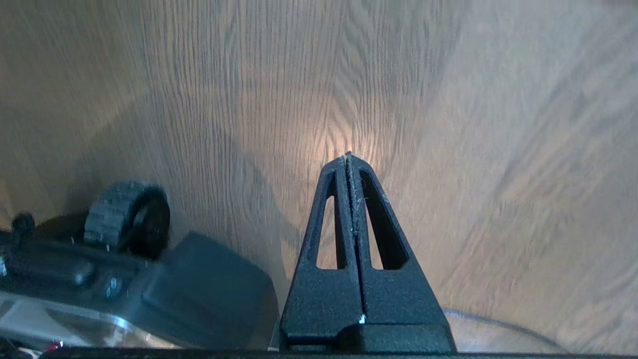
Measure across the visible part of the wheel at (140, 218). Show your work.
True size ≈ 12.1 cm
Edges: (89, 208), (169, 225)
Size in pixels = sqrt((169 - 89)^2 + (225 - 208)^2) = 82 px
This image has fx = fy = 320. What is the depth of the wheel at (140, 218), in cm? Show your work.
Depth = focal length * true size / size in pixels = 320 * 12.1 / 82 = 47.2 cm
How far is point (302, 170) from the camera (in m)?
0.482
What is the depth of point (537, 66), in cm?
34.9
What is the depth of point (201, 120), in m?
0.461
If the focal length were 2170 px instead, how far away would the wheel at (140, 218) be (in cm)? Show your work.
Depth = focal length * true size / size in pixels = 2170 * 12.1 / 82 = 320.2 cm
